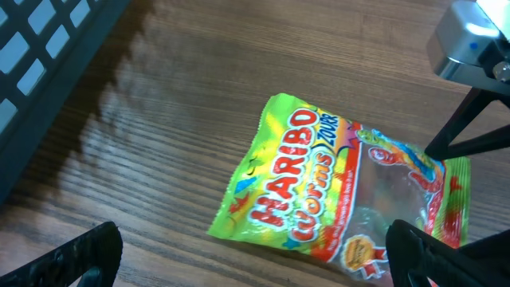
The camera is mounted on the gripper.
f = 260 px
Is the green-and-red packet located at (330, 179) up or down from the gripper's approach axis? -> Move down.
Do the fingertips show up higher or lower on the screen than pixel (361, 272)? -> The fingertips are higher in the picture.
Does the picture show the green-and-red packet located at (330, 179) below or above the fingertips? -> The green-and-red packet located at (330, 179) appears above the fingertips in the picture.
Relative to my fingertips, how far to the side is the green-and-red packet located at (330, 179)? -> 50mm to the right, roughly.
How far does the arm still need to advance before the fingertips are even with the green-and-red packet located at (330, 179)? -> Approx. 74mm.
